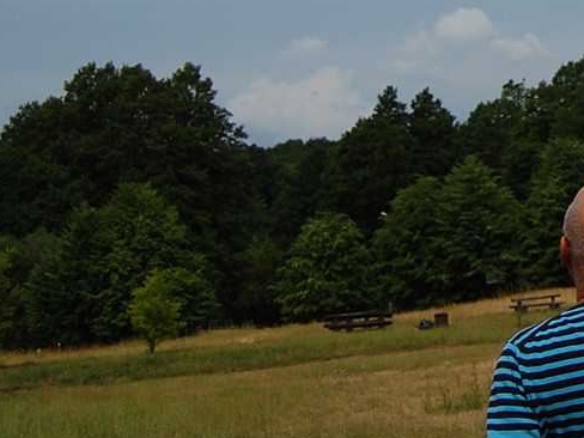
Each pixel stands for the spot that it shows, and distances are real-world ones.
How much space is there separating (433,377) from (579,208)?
18.0 meters

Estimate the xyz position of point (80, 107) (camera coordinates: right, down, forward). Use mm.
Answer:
(-13585, -7229, 69930)

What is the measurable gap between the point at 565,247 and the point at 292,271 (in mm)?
61984

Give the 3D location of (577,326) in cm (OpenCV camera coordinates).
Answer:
(70, 26, 263)

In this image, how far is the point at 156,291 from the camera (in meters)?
35.0

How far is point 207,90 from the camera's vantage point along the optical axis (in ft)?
233

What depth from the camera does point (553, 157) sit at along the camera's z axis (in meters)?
65.1

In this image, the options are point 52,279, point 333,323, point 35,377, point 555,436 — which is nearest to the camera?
point 555,436

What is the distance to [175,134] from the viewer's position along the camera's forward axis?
67462mm

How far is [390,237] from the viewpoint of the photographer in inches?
2691

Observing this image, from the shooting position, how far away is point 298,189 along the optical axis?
7735cm

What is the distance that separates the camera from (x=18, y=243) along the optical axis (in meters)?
62.7

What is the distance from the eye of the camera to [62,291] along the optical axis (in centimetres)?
5777

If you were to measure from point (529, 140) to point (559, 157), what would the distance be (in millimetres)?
14561

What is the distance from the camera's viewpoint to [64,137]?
69.9 metres

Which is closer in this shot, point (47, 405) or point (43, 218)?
point (47, 405)

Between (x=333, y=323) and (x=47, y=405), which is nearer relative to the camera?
(x=47, y=405)

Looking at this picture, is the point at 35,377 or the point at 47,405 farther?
the point at 35,377

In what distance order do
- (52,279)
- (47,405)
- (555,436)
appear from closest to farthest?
(555,436) → (47,405) → (52,279)

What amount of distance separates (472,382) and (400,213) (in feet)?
162

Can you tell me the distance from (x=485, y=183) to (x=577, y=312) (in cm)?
6445

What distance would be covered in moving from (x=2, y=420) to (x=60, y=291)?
4044 cm

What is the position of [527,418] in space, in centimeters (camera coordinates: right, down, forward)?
(57, 48, 260)
